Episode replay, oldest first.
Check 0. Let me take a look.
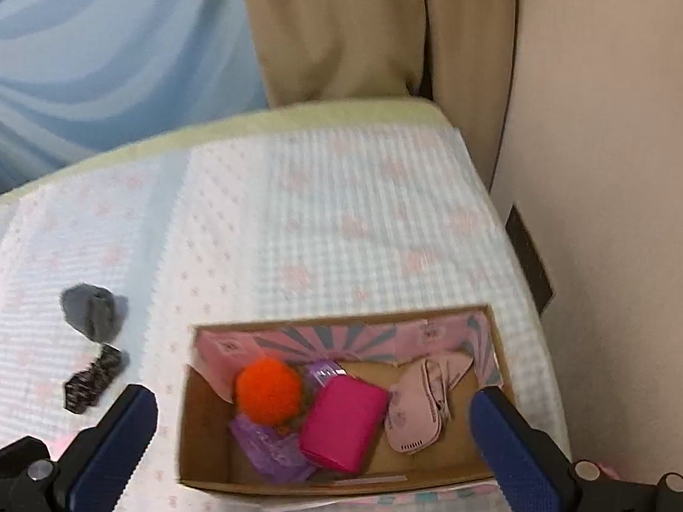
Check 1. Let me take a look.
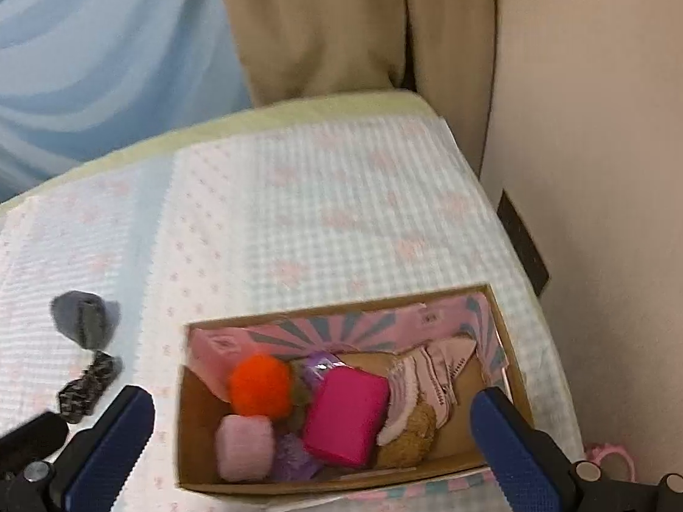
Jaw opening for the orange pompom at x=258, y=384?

That'd be about 2.7 inches.

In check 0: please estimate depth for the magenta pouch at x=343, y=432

Maybe 14.0 inches.

